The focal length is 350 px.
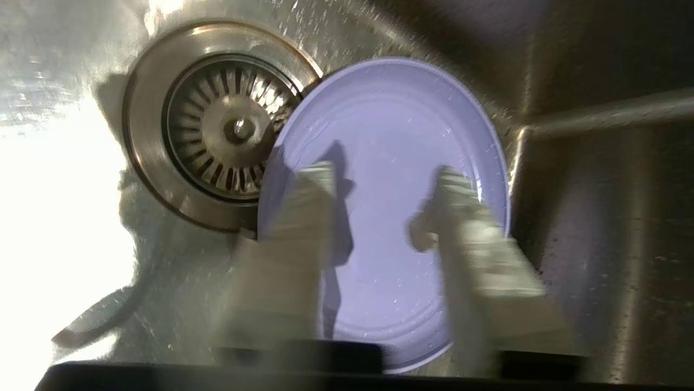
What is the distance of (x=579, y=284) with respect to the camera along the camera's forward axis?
268 mm

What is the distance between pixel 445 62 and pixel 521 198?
0.14m

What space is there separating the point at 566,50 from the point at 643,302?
0.588ft

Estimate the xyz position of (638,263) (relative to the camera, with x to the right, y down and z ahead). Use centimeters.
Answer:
(20.3, 4.7, 24.2)

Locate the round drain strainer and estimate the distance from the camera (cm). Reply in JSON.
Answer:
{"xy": [216, 125], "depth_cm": 19.3}

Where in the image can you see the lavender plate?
(390,108)

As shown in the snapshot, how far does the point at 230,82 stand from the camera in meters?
0.20

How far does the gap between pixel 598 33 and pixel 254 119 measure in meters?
0.23

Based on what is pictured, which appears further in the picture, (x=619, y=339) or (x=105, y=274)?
(x=619, y=339)

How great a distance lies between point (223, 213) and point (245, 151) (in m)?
0.04

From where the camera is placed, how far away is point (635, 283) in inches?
9.48

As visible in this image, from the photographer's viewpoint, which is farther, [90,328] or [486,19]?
[486,19]

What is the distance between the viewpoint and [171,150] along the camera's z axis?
0.593 feet

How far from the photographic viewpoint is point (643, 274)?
238mm

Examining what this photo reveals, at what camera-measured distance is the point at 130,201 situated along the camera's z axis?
0.571 feet

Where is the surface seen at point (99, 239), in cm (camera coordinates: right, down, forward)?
(-12.0, 2.1, 16.7)

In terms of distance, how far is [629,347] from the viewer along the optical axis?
0.24m

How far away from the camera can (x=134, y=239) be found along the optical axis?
174 mm
